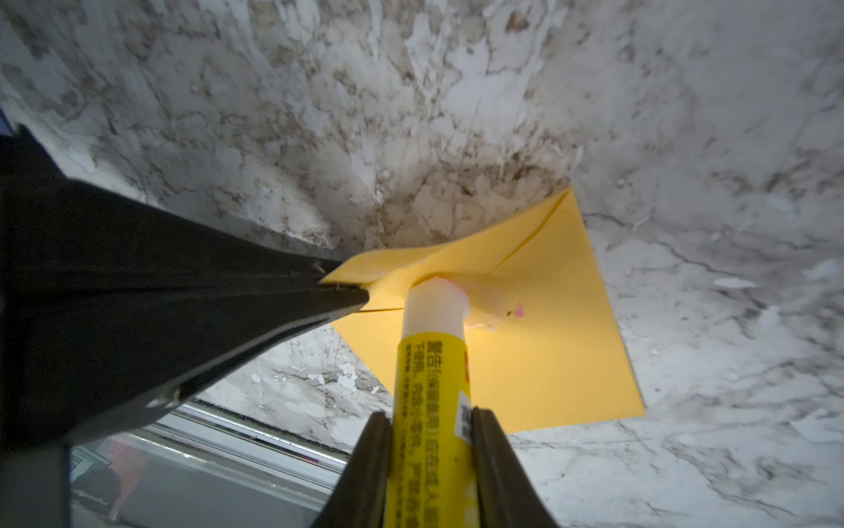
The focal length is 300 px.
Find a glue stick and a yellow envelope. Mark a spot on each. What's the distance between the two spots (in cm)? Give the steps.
Glue stick: pixel (432, 488), depth: about 6.0 cm
Yellow envelope: pixel (549, 365), depth: about 12.6 cm
Difference in the image plane: about 5.2 cm
Depth difference = 12.6 - 6.0 = 6.6 cm
Distance = sqrt(difference in the image plane^2 + depth difference^2) = sqrt(5.2^2 + 6.6^2) = 8.4 cm
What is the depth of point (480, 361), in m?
0.130
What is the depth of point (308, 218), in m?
0.112
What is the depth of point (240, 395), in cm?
18.7
